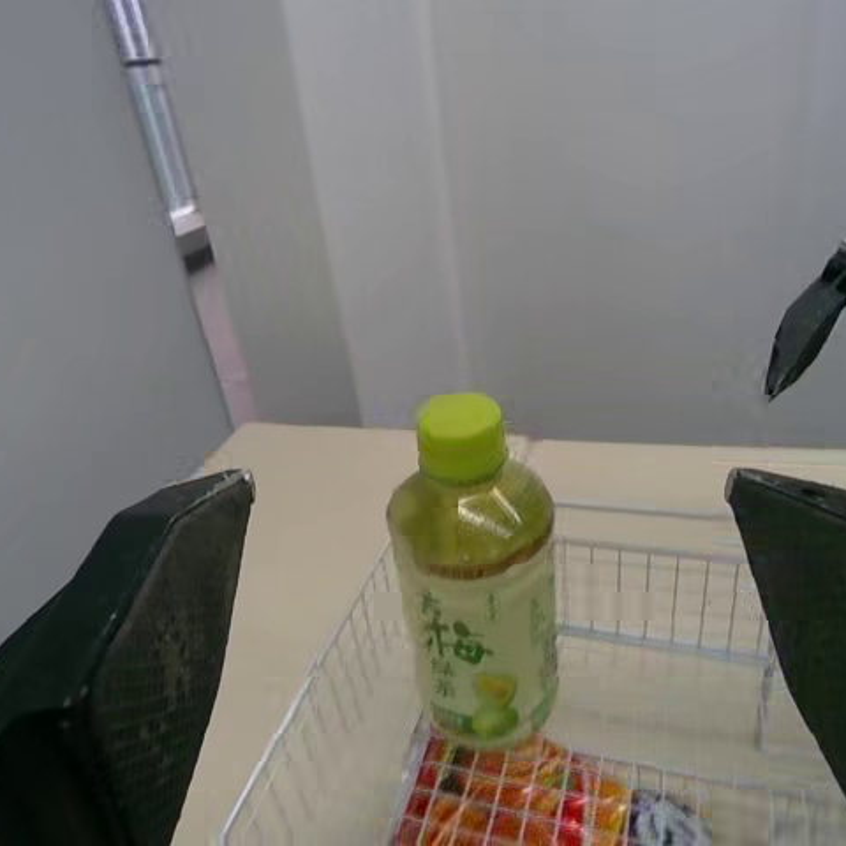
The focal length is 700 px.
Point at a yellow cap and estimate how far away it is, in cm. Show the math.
Pixel: (462, 448)
Opposite edges: (462, 393), (462, 482)
Apparent size = 482 − 393 = 89 px
Actual size ≈ 3.1 cm
Distance from the camera = focal length × actual size / apparent size = 700 × 3.1 / 89 = 24.4 cm
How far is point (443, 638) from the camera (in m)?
0.257
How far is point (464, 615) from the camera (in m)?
0.245
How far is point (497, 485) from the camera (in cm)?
23.8
